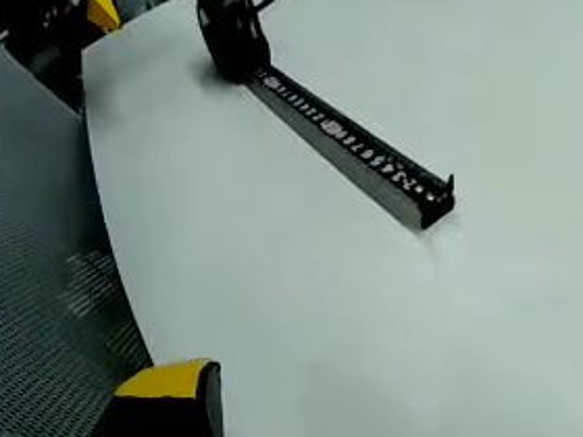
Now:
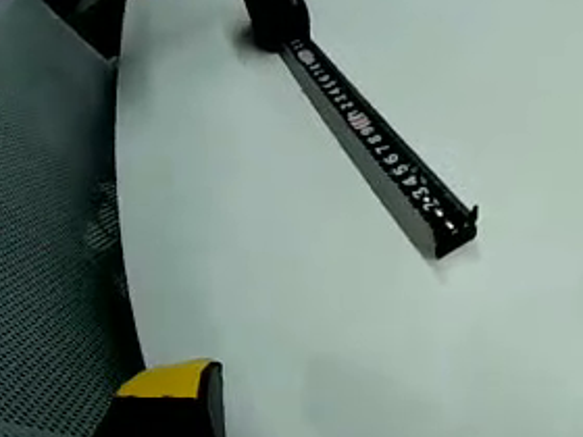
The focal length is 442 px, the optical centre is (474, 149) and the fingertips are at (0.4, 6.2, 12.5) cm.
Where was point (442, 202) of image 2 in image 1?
[420, 180]
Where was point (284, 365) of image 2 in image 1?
[276, 370]
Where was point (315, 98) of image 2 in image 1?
[286, 116]
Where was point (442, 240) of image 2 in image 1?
[427, 211]
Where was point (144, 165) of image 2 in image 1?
[127, 180]
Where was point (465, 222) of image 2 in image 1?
[444, 193]
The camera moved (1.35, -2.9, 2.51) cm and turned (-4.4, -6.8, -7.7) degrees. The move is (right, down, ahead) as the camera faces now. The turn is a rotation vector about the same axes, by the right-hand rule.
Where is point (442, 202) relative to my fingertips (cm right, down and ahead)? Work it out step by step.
In image 1: (420, 180)
Lens distortion: small
Without the rotation = (420, 180) rotated by (4.4, 6.8, 7.7) degrees = (471, 142)
Shift in y = 142 - 202 = -60 px
Pixels from centre = 142 - 149 = -7 px
Depth = (focal length × move down - pixels from centre × move ahead) / shift = (442 × (-2.9) - (-7) × 2.51) / (-60) = (-1281.8 - (-17.57)) / (-60) = -1264.23 / (-60) = 21.1 cm
Right of the camera = (x - centre x) × depth / focal length = (442 - 474) × 21.1 / 442 = -1.5 cm
Down from the camera = (y - centre y) × depth / focal length = (202 - 149) × 21.1 / 442 = 2.5 cm
Offset = (right, down, depth) - fingertips = (-1.5, 2.5, 21.1) - (0.4, 6.2, 12.5) = (-1.9, -3.7, 8.6) cm
Between the fingers? no
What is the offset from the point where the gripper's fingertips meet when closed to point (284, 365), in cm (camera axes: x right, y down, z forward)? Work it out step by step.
In image 1: (276, 370)
Lens distortion: too large to triangulate
Depth ≈ 16.7 cm
Right of the camera ≈ -8.5 cm
Down from the camera ≈ 9.6 cm
Offset = (right, down, depth) - fingertips = (-8.5, 9.6, 16.7) - (0.4, 6.2, 12.5) = (-8.9, 3.4, 4.2) cm
Between the fingers? no
